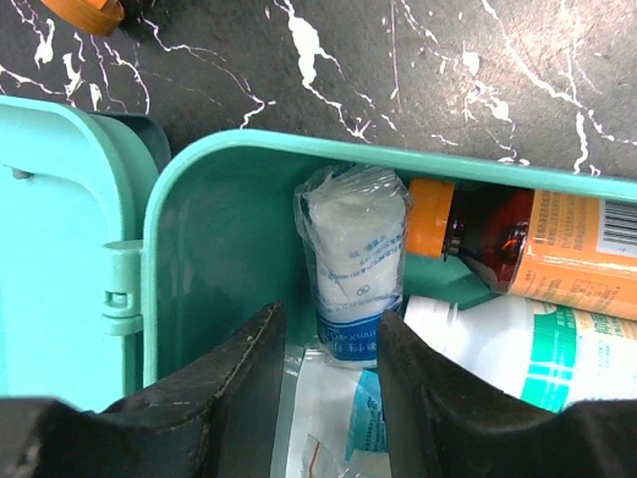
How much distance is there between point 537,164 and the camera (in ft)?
0.609

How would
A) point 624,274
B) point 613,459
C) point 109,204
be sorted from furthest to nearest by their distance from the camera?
point 624,274
point 109,204
point 613,459

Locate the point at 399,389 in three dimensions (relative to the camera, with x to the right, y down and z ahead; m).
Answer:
(0.016, 0.030, 0.094)

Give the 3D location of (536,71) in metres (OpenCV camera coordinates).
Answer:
(0.082, -0.063, 0.180)

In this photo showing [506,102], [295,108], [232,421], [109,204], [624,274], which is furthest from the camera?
[295,108]

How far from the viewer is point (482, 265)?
0.163m

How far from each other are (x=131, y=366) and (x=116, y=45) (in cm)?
17.9

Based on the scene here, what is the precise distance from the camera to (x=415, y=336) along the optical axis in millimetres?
115

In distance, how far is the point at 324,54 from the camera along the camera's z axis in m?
0.203

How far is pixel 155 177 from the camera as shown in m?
0.113

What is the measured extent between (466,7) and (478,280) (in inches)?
4.13

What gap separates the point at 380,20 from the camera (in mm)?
194

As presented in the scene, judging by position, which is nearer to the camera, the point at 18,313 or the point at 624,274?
the point at 624,274

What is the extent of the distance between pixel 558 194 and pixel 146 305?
123 mm

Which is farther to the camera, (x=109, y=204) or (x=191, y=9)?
(x=191, y=9)

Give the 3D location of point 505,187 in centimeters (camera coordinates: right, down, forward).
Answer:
(6.2, -1.7, 15.7)

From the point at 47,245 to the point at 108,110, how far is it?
0.101 meters

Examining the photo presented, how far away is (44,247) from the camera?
6.49 inches

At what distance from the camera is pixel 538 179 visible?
0.073 m

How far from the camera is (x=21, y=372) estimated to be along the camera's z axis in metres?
0.194

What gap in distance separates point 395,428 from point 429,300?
0.089 m

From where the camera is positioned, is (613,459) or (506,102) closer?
(613,459)

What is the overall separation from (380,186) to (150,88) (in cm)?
14.1
